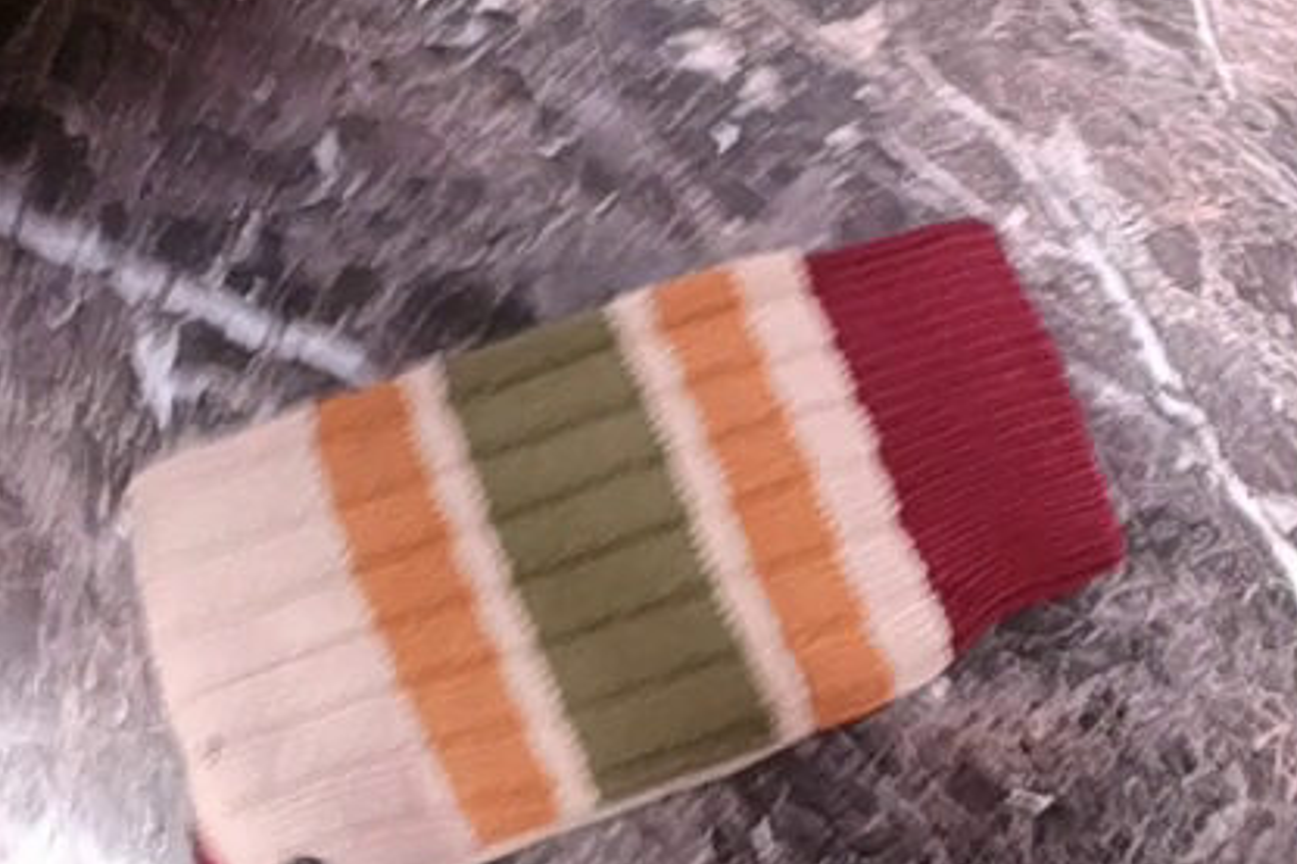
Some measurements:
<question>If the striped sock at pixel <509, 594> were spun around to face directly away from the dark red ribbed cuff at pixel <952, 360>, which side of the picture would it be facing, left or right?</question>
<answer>Left.</answer>
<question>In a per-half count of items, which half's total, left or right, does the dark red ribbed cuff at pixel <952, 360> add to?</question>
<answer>Right.</answer>
